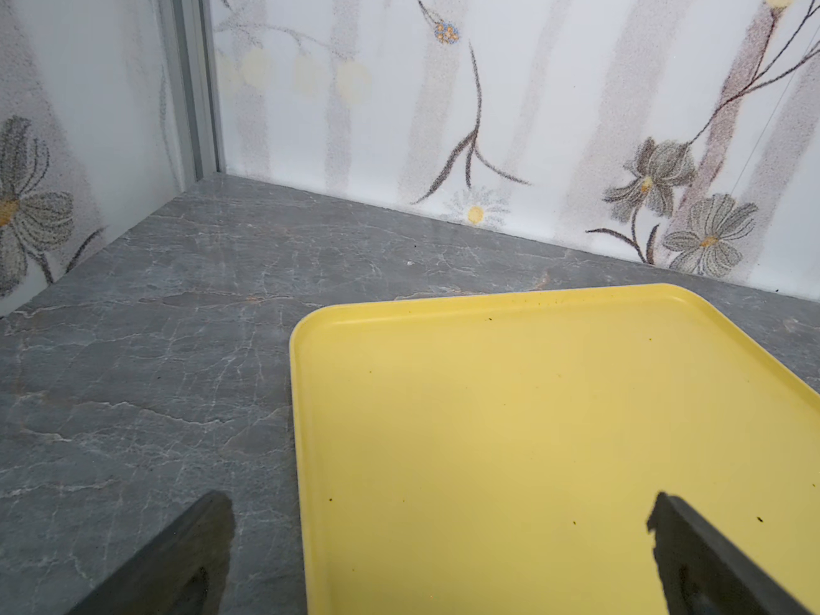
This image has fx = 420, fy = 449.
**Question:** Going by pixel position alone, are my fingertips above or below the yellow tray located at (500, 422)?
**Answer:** Below.

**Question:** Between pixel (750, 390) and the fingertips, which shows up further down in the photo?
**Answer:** The fingertips.

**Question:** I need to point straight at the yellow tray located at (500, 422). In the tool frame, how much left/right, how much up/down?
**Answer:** Right by 36 millimetres, then down by 103 millimetres.

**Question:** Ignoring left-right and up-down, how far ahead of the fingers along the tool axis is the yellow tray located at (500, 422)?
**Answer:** 129 millimetres.

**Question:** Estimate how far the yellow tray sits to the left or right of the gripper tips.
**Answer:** Right by 36 millimetres.

